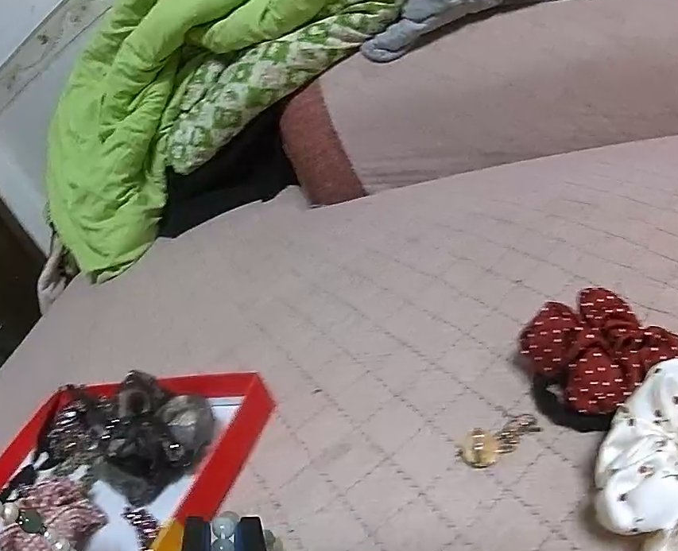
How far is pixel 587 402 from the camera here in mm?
220

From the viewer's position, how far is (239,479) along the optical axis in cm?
28.3

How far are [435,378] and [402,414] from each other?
3.5cm

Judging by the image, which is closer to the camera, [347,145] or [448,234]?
[448,234]

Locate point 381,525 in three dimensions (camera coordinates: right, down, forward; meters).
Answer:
(0.026, 0.121, 0.221)

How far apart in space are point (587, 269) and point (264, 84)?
19.66 inches

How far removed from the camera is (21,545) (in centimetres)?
23.5

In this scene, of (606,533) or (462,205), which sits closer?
(606,533)

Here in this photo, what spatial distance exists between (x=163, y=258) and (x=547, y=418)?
61.5 centimetres

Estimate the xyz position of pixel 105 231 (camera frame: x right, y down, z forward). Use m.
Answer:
(-0.374, -0.086, 0.739)

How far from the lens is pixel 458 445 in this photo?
0.252 metres

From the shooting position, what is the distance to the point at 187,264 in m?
0.656

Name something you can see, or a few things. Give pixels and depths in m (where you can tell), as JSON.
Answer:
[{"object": "green quilt", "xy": [160, 95], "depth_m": 0.748}, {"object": "white floral scrunchie", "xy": [668, 476]}, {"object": "red dotted scrunchie", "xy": [597, 349], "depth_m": 0.235}, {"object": "tray", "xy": [235, 444], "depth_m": 0.290}, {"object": "gold trinket", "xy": [490, 444], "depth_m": 0.238}]

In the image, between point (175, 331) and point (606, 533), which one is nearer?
point (606, 533)

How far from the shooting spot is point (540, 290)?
13.50 inches

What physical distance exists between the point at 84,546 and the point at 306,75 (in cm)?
62.8

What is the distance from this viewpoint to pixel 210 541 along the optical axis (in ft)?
0.310

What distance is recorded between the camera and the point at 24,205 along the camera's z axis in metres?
1.140
